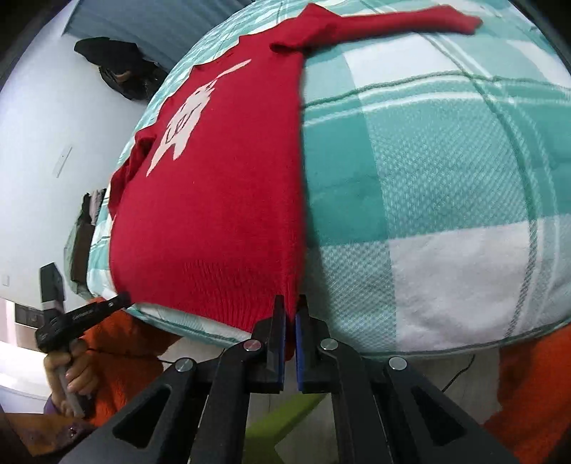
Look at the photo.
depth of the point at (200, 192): 0.15 metres
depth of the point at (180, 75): 0.53 metres
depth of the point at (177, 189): 0.17 metres
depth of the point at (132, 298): 0.22 metres
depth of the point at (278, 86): 0.14 metres
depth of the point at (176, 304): 0.16 metres
